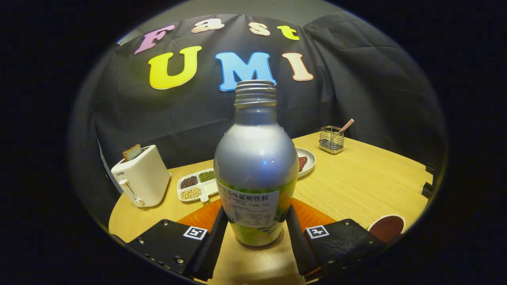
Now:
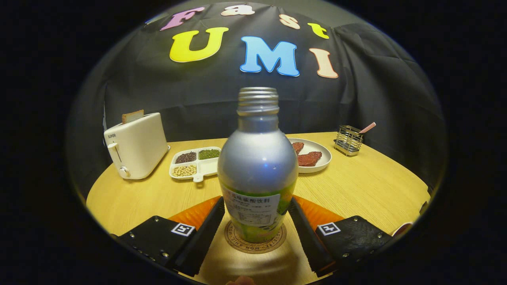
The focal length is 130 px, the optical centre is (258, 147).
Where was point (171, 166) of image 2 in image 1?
[178, 191]
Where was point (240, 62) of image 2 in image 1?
[219, 82]
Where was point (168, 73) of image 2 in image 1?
[153, 101]
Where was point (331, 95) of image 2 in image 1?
[310, 98]
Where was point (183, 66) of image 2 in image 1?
[166, 93]
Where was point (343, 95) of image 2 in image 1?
[321, 95]
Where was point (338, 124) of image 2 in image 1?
[320, 126]
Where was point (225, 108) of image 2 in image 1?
[213, 130]
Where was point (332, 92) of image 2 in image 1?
[310, 94]
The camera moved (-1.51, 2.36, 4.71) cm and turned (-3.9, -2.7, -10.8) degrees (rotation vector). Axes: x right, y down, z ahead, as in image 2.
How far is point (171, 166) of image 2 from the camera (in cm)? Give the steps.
Match in image 1: (178, 191)
Lens distortion: too large to triangulate
Estimated depth ≈ 26.0 cm
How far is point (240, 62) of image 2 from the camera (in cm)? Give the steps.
Match in image 1: (219, 82)
Lens distortion: too large to triangulate
Estimated depth ≈ 46.2 cm
